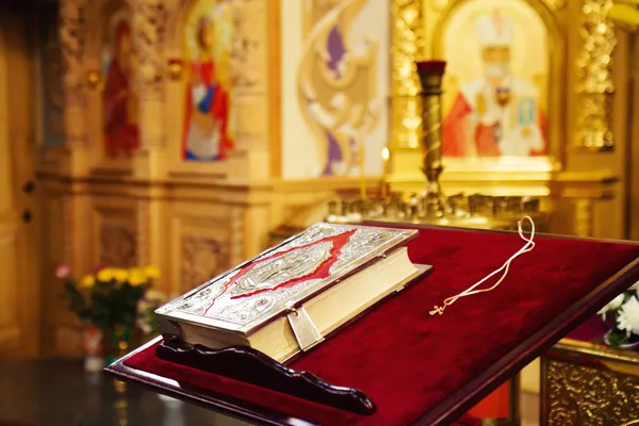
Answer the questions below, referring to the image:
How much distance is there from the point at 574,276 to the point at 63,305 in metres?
5.37

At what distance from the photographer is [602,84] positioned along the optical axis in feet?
13.6

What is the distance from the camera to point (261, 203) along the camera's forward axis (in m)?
4.21

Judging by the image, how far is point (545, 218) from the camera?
3.35m

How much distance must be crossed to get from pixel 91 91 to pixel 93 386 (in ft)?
6.97

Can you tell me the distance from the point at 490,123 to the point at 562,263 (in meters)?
3.48

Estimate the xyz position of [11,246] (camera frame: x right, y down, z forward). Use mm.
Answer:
(-2306, 251, 6160)

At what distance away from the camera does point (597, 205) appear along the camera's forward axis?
4.18m

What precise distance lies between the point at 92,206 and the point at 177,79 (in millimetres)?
1196

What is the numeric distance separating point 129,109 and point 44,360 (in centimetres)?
167

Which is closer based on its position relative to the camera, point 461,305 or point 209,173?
point 461,305

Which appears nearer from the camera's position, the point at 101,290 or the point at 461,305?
the point at 461,305

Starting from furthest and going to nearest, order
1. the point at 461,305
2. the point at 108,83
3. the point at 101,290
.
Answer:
the point at 108,83
the point at 101,290
the point at 461,305

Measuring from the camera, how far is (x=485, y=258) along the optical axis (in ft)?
4.07

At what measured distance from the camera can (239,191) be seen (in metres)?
4.24

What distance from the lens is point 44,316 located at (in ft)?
20.5

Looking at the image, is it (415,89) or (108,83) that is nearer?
(415,89)

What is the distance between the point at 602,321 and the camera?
2131 mm

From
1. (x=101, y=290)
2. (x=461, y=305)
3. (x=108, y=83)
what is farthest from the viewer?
(x=108, y=83)

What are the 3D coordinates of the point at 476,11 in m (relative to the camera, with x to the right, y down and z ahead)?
(0.86, -1.11, 4.52)

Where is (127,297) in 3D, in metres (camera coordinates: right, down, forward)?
(-0.95, 0.42, 4.09)

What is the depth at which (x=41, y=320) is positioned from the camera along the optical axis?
20.7 feet

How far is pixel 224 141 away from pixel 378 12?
1.13m
